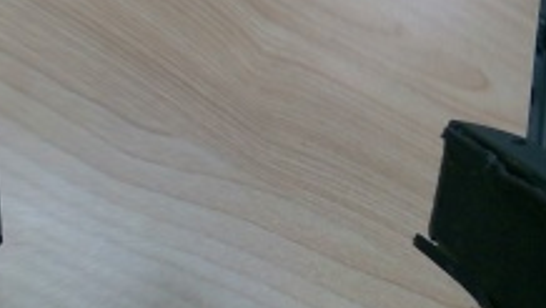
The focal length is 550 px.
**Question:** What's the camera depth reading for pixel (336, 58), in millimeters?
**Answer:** 219

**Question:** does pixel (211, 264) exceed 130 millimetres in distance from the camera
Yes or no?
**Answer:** Yes.

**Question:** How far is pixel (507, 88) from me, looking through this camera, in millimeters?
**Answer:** 251

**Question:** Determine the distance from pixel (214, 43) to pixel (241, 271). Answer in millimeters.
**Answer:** 81

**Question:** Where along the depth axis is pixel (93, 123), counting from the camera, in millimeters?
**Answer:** 166

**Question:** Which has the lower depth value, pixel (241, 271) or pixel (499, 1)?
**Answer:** pixel (241, 271)

